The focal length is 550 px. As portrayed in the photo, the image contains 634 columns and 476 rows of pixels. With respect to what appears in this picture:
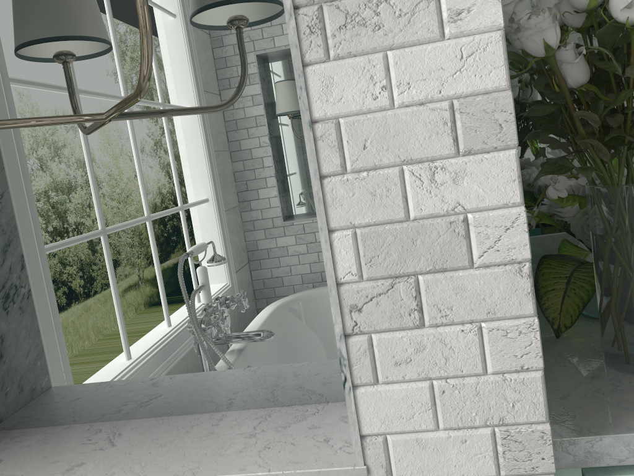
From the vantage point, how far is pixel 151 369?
930mm

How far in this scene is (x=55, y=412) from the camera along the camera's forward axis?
968mm

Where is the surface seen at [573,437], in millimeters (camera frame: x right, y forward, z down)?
(343, 732, 296)

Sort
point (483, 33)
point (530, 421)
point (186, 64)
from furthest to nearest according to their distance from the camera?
1. point (186, 64)
2. point (530, 421)
3. point (483, 33)

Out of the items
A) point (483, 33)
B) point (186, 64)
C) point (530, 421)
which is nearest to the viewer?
point (483, 33)

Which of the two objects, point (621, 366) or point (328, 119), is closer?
point (328, 119)

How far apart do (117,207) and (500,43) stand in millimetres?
631

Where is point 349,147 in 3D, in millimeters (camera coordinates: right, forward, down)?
(39, 654, -81)

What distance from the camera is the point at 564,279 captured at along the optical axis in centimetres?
107

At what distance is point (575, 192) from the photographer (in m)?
1.11

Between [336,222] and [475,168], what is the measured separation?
0.17m

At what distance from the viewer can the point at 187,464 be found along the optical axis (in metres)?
0.77

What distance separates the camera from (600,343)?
101cm

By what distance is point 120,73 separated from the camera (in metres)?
0.87

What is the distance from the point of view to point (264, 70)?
0.84m

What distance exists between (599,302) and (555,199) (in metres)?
0.23

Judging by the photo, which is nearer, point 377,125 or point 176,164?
point 377,125

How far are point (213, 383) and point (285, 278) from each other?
0.22 meters

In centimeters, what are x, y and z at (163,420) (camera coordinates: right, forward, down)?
(-26, 92, 35)

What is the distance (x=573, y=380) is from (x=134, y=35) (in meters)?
0.89

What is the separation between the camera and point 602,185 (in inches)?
37.2

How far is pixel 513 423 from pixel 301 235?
396 millimetres
